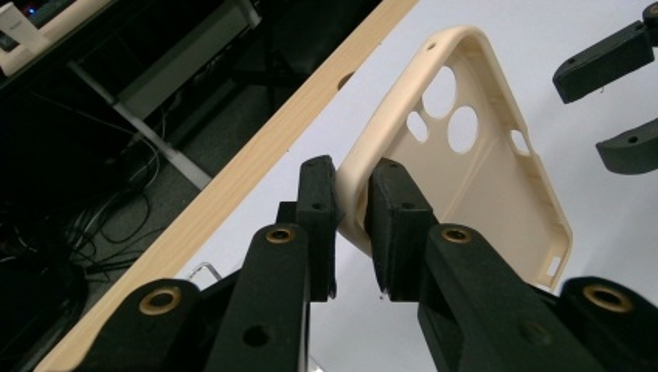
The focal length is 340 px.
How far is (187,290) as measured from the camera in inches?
2.40

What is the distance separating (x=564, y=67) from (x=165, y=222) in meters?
1.507

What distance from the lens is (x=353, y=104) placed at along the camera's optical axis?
0.421m

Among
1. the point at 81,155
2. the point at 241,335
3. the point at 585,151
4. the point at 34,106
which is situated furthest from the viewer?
the point at 81,155

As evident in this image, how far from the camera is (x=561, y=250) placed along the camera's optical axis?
0.200 meters

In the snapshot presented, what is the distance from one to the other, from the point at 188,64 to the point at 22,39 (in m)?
0.679

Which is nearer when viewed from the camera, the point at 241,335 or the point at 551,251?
the point at 241,335

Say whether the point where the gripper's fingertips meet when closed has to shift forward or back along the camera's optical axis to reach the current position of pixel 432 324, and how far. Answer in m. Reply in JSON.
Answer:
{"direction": "back", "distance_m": 0.038}

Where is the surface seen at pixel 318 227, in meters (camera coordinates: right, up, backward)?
(-0.002, -0.010, -0.080)

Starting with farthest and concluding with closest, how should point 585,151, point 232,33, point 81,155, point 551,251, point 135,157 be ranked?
point 135,157 > point 232,33 > point 81,155 > point 585,151 > point 551,251

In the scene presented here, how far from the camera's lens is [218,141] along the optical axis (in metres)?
1.613

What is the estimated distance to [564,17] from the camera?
14.63 inches

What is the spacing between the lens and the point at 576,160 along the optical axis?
10.92 inches

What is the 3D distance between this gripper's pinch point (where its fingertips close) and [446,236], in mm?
43

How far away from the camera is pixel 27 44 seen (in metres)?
0.916

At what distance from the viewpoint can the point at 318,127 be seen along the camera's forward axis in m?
0.421

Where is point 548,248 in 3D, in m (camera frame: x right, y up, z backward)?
(0.130, -0.037, -0.198)

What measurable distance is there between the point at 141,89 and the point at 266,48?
33.55 inches

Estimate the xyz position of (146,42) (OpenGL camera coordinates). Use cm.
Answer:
(-90.1, 71.2, -165.7)

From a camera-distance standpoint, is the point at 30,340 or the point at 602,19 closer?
the point at 602,19

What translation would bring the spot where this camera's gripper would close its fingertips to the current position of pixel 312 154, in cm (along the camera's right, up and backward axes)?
(-2.9, 4.0, -28.7)

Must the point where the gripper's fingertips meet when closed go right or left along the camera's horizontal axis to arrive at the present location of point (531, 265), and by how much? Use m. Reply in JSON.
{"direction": "right", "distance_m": 0.109}

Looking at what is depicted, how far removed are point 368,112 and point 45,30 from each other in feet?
3.631

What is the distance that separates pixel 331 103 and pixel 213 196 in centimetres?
20.0

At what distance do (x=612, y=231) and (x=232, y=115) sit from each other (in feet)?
5.440

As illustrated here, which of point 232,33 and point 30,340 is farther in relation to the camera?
point 232,33

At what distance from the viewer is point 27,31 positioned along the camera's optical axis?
907mm
